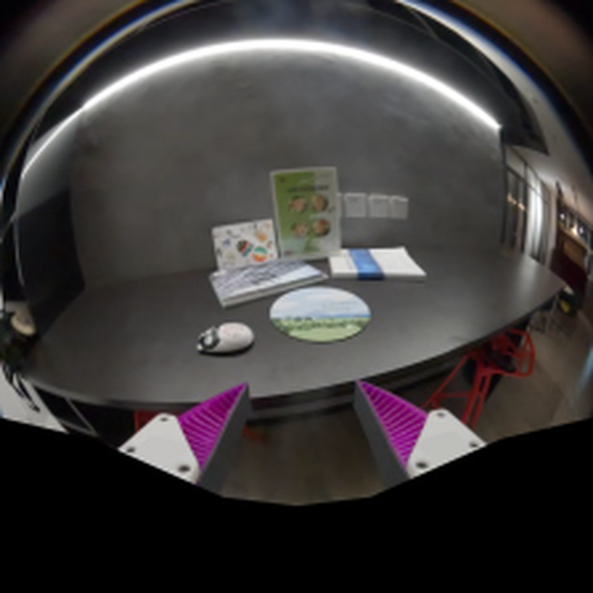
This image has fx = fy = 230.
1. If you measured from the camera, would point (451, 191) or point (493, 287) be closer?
point (493, 287)
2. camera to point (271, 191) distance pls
75 cm
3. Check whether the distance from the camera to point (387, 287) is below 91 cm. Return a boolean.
true
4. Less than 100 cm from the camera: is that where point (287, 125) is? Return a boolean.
true
